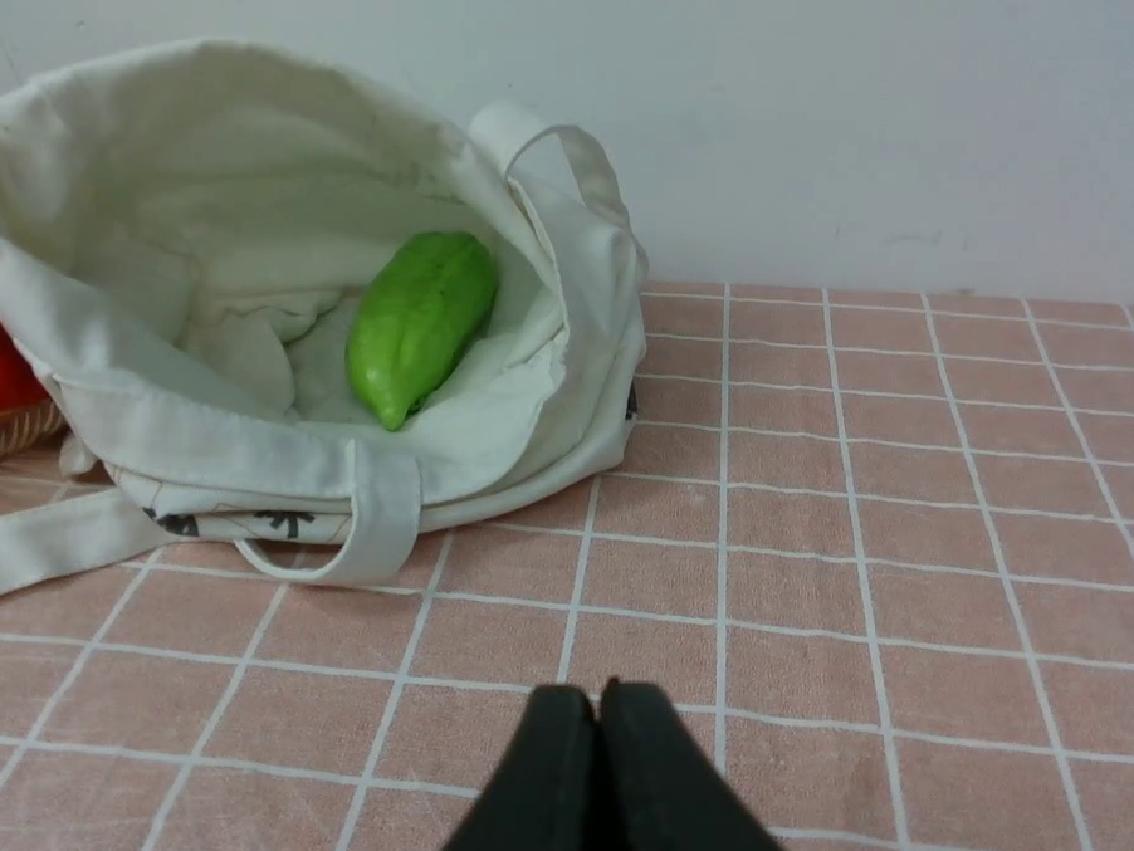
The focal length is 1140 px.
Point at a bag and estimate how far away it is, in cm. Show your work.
Position in the image: (145, 414)
Endpoints: (6, 327), (639, 294)
Apparent size = √((639 - 6)² + (327 - 294)²) = 634 px
Physical size ≈ 21.3 cm
Distance = focal length × physical size / apparent size = 1140 × 21.3 / 634 = 38.3 cm
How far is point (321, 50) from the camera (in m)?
0.524
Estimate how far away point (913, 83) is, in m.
0.506
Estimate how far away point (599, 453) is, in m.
0.417
